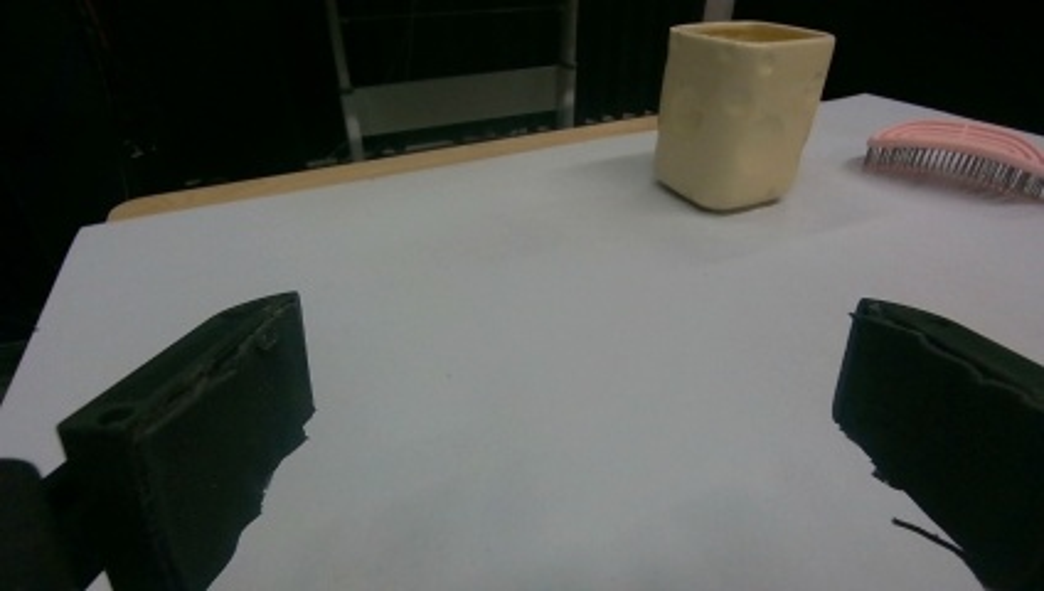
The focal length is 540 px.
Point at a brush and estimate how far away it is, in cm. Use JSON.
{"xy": [966, 153], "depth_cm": 40.2}
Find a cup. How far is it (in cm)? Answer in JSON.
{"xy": [742, 114], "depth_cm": 33.0}
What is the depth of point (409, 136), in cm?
180.0
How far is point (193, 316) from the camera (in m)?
0.279
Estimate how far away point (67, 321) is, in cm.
27.6
